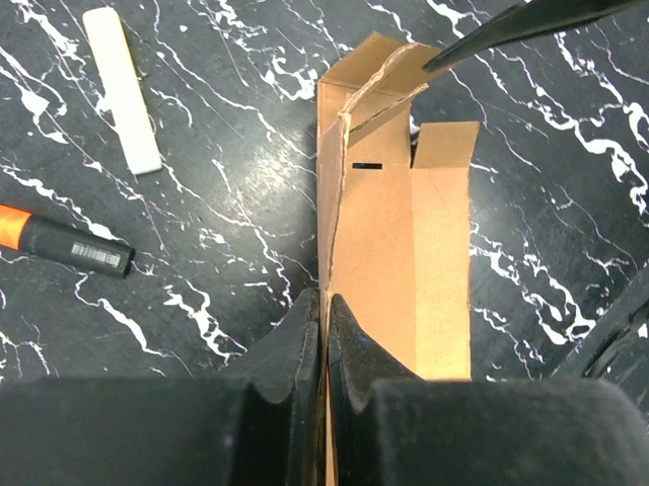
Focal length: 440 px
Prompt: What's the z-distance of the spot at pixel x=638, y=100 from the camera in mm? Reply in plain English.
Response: The distance from the camera to the spot at pixel x=638, y=100 is 380 mm.

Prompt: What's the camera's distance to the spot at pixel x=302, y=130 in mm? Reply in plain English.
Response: The spot at pixel x=302, y=130 lies at roughly 345 mm from the camera.

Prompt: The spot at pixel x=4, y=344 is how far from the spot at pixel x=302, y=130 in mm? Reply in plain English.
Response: A string stretched from the spot at pixel x=302, y=130 to the spot at pixel x=4, y=344 would measure 273 mm.

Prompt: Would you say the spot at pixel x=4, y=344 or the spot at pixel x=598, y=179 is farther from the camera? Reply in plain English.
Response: Depth comparison of the spot at pixel x=4, y=344 and the spot at pixel x=598, y=179: the farther is the spot at pixel x=598, y=179.

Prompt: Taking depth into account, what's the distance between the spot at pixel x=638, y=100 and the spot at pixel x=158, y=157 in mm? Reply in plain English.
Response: The actual distance between the spot at pixel x=638, y=100 and the spot at pixel x=158, y=157 is close to 408 mm.

